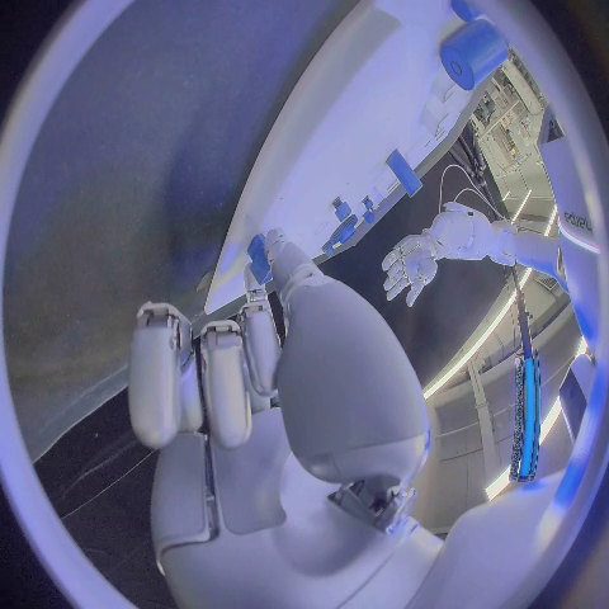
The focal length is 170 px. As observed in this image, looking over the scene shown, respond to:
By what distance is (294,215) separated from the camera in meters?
0.112

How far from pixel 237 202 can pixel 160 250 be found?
1.87 inches

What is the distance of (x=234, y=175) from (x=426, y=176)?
890 mm

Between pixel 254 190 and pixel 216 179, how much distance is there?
0.068 feet

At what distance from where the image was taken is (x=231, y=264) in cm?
12.8

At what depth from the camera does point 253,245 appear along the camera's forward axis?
0.119 metres

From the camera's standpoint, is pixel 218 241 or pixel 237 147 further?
pixel 218 241

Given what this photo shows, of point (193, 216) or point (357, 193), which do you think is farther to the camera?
point (357, 193)

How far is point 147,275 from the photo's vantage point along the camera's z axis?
74 mm

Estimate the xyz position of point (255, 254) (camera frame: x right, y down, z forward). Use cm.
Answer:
(-3.1, -2.9, 12.0)

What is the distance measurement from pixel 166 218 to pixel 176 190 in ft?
0.042

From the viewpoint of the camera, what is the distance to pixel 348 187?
127 mm

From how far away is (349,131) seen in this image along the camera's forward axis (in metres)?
0.067

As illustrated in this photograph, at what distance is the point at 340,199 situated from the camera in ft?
0.442

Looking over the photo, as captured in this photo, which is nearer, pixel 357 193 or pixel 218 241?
pixel 218 241

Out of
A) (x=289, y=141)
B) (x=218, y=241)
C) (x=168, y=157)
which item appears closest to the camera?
(x=168, y=157)

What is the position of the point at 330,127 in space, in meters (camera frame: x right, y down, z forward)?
(0.014, -0.062, 0.059)

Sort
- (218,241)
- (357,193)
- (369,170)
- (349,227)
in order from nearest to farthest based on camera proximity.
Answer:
(218,241) → (369,170) → (357,193) → (349,227)

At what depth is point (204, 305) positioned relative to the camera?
0.160 meters

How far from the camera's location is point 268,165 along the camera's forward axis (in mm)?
71

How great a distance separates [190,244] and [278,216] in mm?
54

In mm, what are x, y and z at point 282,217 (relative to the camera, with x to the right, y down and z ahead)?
(-10, -44, 103)

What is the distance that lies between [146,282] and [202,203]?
51 millimetres
